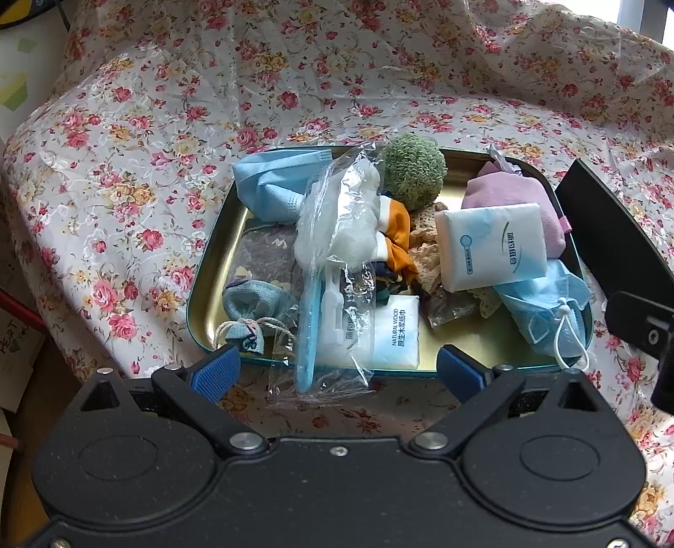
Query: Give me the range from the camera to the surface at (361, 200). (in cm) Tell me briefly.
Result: From the viewpoint of this photo, the surface at (361, 200) is 20.0 centimetres away.
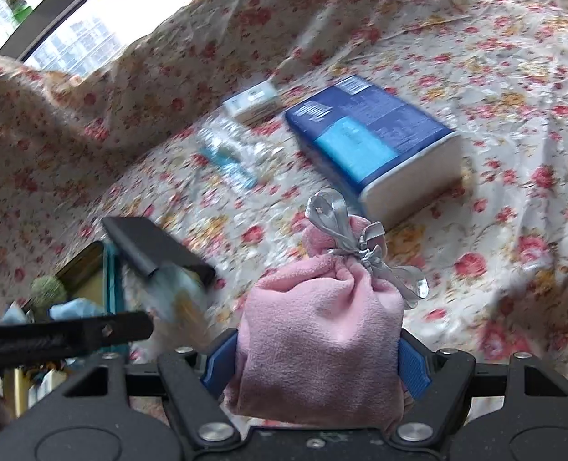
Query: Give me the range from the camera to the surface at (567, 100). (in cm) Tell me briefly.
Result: From the viewpoint of this photo, the surface at (567, 100) is 26.2 centimetres away.
